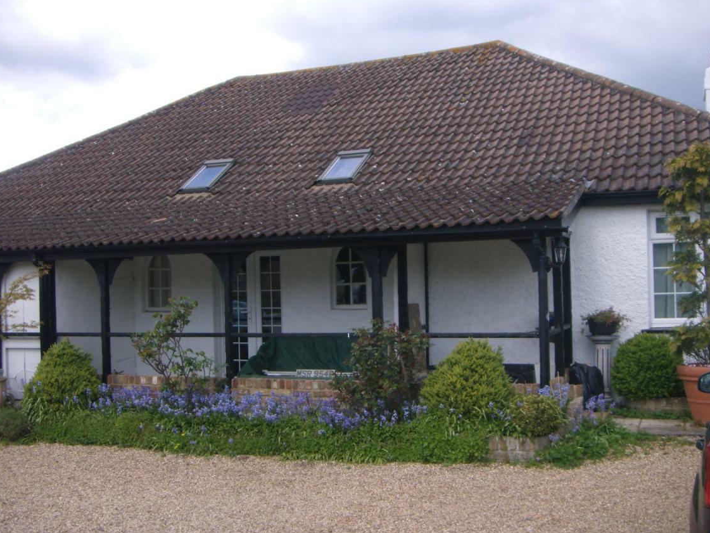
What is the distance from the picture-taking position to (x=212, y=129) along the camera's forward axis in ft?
51.3

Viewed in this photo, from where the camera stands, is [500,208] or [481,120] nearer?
[500,208]

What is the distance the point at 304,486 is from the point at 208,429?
2.28 m

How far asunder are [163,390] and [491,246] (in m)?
5.13

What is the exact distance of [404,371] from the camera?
8.77 metres

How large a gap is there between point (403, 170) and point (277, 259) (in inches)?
109

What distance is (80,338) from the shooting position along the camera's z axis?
12.5 meters

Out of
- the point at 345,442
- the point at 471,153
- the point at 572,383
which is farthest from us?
the point at 471,153

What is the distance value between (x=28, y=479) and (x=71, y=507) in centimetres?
142

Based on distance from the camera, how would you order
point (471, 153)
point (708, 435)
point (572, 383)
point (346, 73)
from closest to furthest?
1. point (708, 435)
2. point (572, 383)
3. point (471, 153)
4. point (346, 73)

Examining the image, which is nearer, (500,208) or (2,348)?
(500,208)

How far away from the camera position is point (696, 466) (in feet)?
24.5

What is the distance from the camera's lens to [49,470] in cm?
845

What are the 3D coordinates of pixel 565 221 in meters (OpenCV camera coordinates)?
(2.58, -0.55, 9.28)

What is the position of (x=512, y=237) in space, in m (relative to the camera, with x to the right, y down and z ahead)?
(1.91, -0.35, 9.20)

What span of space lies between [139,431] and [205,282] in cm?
420

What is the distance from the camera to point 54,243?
440 inches

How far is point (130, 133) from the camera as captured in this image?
1686cm

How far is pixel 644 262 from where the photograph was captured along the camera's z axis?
10515mm

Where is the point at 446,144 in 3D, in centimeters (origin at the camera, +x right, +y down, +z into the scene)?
(150, -201, 1246)

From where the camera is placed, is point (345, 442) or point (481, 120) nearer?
point (345, 442)

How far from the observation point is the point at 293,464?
27.0ft

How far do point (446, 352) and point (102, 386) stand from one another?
5.04 metres
